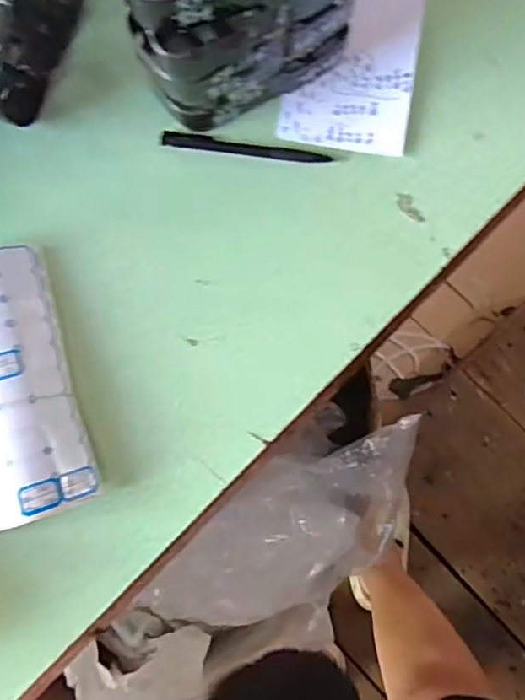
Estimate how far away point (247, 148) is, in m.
0.473
